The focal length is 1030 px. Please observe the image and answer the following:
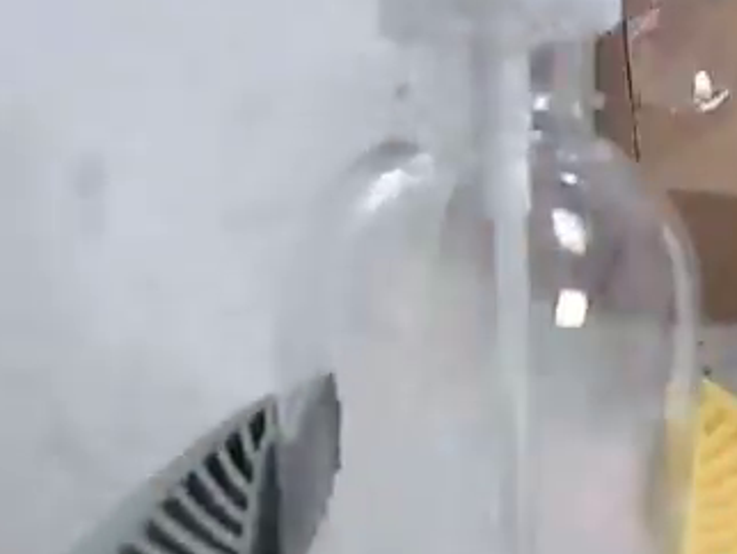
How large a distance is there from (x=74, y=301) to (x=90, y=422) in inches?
1.26

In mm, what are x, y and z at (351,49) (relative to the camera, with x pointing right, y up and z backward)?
(-5, 65, -294)

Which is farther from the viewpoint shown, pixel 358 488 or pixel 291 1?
pixel 291 1

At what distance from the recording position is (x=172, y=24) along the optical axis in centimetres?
30.0

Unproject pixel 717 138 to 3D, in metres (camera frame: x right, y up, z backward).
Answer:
(0.097, 0.038, -0.280)

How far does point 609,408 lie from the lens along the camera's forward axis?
0.310 feet

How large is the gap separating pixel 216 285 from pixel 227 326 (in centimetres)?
1.2

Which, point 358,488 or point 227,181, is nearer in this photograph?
point 358,488

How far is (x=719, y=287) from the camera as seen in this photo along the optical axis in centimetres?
23.7

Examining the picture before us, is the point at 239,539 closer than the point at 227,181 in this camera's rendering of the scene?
Yes

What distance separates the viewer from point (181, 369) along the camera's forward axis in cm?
24.0

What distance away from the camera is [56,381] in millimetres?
239

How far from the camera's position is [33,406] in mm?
236

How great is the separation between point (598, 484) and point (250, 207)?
18.1 centimetres

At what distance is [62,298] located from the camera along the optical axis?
25.1 centimetres

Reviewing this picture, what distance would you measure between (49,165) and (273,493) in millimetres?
188

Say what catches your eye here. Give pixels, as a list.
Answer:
- clear bottle (500, 337)

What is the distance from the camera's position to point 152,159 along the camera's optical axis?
273 millimetres
